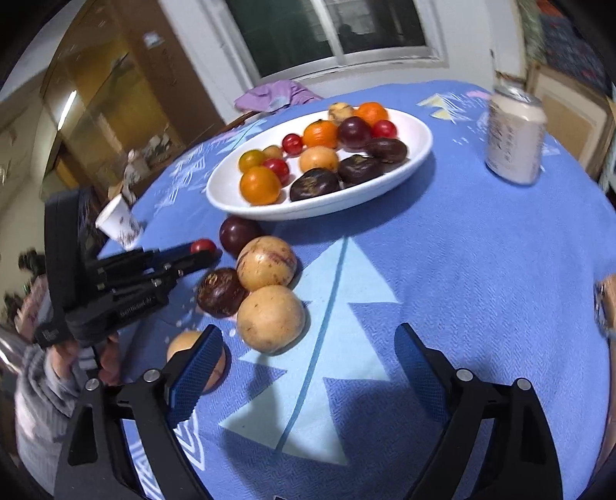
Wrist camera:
- Work out whether the spot at (245, 235) or the spot at (445, 313) is the more distant one. Use a full sentence.
- Of the spot at (245, 235) and the spot at (445, 313), the one farther from the camera is the spot at (245, 235).
- Estimate how far the spot at (247, 337) lies from the spot at (261, 355) in the physical scene. Use a full sentence.
- Taking depth into account, the spot at (261, 355) and the spot at (247, 337) are 0.9 inches apart.
- At what distance from the camera does the spot at (346, 320) appear? Use a full sentence.
- In this image, the depth of the spot at (346, 320) is roughly 5.8 inches.
- The spot at (497, 258) and the spot at (226, 84): which one is nearer to the camera? Use a full sentence.
- Of the two, the spot at (497, 258) and the spot at (226, 84), the one nearest the camera is the spot at (497, 258).
- Is the spot at (261, 355) less than 10 inches from the camera? (Y/N)
- Y.
- how far away is the spot at (346, 320) from the spot at (497, 258)
Use a full sentence.
- The straight-line distance between the spot at (497, 258) and the spot at (346, 320) is 4.7 inches.
- For the log: distance between the spot at (226, 84) and the spot at (245, 235)? Use a full sentence.
- The vector from the spot at (226, 84) to the spot at (245, 235) has a length of 56.4 inches.
